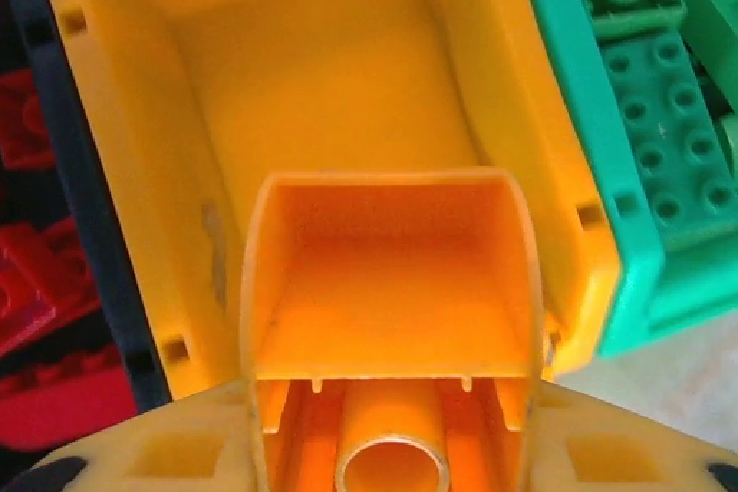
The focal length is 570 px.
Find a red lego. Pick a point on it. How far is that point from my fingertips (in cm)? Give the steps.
Where the fingertips would meet: pixel (391, 366), depth ≈ 9.5 cm
Red lego: pixel (22, 136), depth ≈ 19.8 cm
Forward = object depth − fingertip depth = 19.8 − 9.5 = 10.3 cm
Right of the fingertips ≈ -13.0 cm
Down from the fingertips ≈ -4.9 cm
Total distance = √(forward² + right² + down²) = √(10.3² + (-13.0)² + (-4.9)²) = 17.3 cm
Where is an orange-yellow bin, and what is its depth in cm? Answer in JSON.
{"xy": [272, 7], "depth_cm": 22.0}
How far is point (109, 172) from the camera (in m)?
0.144
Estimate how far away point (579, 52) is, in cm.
14.9
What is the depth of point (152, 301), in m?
0.144
